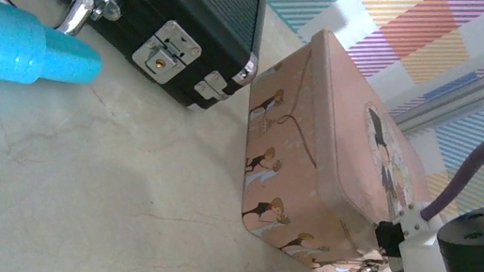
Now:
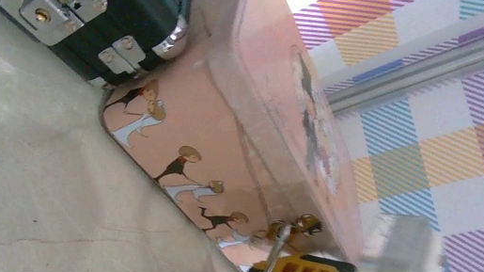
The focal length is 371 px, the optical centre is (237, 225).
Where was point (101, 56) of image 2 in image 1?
[196, 87]
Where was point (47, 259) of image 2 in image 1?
[159, 229]
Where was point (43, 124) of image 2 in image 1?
[157, 138]
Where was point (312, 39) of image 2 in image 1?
[377, 62]
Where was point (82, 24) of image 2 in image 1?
[184, 66]
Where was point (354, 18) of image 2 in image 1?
[419, 38]
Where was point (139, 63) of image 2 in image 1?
[223, 90]
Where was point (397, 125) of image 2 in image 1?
[474, 137]
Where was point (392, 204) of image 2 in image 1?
hidden
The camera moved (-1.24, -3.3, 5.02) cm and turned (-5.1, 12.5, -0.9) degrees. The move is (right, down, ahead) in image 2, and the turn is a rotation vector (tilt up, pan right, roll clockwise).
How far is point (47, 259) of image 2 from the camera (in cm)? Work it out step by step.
In image 1: (159, 229)
Lens distortion: small
With the camera's turn undone = (159, 229) rotated by (5.1, -12.5, 0.9) degrees = (69, 193)
Shift in y = 193 - 259 = -66 px
Pixels from centre = 193 - 225 = -32 px
Depth = (focal length * move down - pixels from centre * move ahead) / shift = (371 * (-3.3) - (-32) * 5.02) / (-66) = (-1224.3 - (-160.64)) / (-66) = -1063.66 / (-66) = 16.1 cm
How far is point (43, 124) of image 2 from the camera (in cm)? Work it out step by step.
In image 1: (157, 138)
Lens distortion: small
With the camera's turn undone = (157, 138) rotated by (5.1, -12.5, 0.9) degrees = (65, 92)
Shift in y = 92 - 124 = -32 px
Pixels from centre = 92 - 225 = -133 px
Depth = (focal length * move down - pixels from centre * move ahead) / shift = (371 * (-3.3) - (-133) * 5.02) / (-32) = (-1224.3 - (-667.66)) / (-32) = -556.64 / (-32) = 17.4 cm
